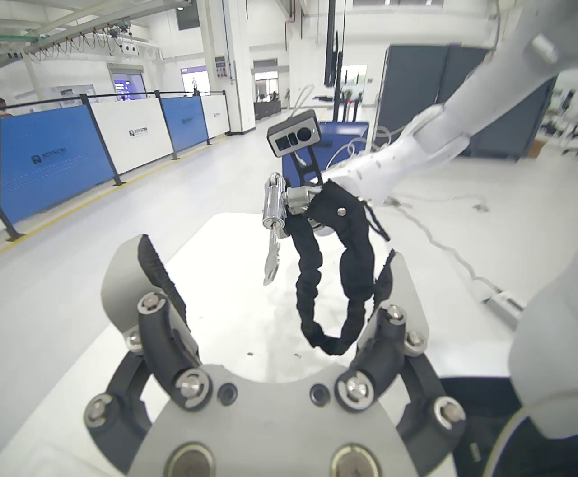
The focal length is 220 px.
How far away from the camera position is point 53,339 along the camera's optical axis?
3.524 ft

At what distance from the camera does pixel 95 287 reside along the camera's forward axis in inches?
55.08

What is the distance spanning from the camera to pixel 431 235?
5.677 feet

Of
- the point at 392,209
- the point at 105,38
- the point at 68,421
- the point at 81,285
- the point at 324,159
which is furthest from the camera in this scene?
the point at 105,38

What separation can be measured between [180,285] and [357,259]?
0.45 m

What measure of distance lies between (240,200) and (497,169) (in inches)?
148.80

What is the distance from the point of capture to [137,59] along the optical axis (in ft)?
15.78

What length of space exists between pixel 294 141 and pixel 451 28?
7.46 m

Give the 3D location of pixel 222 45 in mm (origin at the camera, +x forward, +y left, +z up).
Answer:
(4851, 1271, 4636)

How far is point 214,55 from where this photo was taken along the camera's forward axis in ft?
16.38

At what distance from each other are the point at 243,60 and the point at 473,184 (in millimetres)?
5674

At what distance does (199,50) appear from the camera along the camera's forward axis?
5185 mm

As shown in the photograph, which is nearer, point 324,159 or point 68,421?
point 68,421

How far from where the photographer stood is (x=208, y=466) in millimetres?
45

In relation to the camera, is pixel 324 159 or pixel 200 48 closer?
pixel 324 159

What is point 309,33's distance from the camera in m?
5.46

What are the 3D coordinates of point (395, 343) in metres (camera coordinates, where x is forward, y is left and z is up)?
(0.075, -0.042, -0.036)
